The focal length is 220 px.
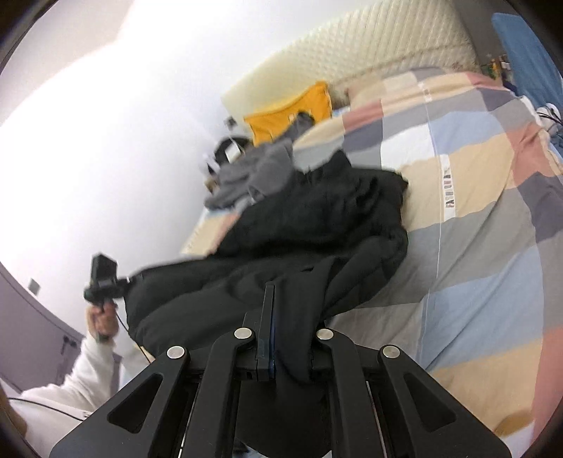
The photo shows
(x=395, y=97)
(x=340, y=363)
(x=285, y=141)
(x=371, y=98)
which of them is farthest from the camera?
(x=285, y=141)

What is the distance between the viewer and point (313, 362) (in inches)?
2.91

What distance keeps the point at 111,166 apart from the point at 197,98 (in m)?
0.925

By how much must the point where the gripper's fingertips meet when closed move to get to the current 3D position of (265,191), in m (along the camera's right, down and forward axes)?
(-0.056, -0.211, 0.721)

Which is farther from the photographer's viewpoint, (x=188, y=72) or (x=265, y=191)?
(x=188, y=72)

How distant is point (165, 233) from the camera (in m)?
1.513

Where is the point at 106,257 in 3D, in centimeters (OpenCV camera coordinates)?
(-44.4, 5.7, 42.0)

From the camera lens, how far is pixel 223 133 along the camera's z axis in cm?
179.1

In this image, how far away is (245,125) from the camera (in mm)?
1497

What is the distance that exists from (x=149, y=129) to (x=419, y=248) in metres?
1.953

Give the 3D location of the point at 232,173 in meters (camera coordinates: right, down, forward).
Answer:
(-0.254, -0.329, 1.108)

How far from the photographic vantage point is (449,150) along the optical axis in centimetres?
41.6

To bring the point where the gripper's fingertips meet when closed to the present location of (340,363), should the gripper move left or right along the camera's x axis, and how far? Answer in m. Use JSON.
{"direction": "right", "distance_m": 0.021}

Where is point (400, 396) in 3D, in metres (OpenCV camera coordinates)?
(0.038, 0.050, 0.045)

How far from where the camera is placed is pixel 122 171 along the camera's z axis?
1262 millimetres

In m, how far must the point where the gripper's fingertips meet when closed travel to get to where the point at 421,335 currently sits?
0.273

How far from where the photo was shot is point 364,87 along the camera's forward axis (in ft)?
2.815

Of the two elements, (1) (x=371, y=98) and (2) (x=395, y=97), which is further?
(1) (x=371, y=98)

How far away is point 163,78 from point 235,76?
801mm

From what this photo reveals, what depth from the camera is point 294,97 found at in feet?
3.657

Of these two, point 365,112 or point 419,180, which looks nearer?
point 419,180

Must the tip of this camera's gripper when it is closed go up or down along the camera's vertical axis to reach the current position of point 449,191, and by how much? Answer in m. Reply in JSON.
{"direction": "up", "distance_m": 0.132}

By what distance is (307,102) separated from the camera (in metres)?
1.056

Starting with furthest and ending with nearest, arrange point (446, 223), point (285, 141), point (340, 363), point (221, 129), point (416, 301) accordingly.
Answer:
point (221, 129), point (285, 141), point (446, 223), point (416, 301), point (340, 363)

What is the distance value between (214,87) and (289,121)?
79.2 cm

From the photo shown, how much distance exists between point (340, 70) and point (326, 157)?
0.672 meters

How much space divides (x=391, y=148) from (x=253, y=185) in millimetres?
548
